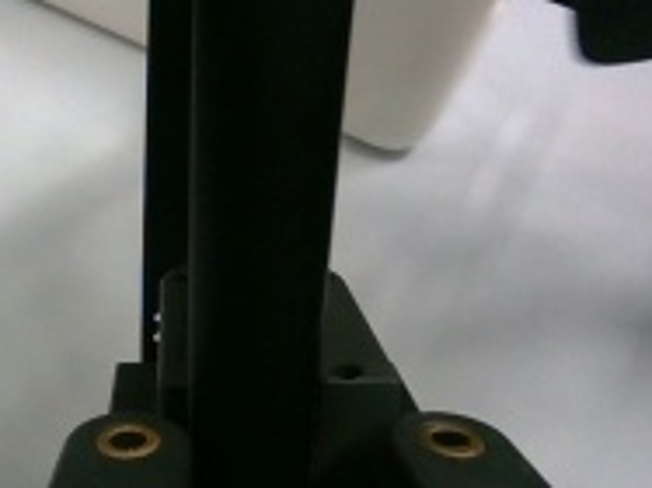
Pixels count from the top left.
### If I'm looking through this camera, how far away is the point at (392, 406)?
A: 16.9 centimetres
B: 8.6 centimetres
B

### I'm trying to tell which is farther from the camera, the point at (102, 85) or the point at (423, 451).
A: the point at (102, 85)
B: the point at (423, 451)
A

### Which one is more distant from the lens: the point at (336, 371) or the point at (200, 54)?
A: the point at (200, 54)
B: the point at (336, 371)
B

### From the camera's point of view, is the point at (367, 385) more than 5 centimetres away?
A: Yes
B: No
A

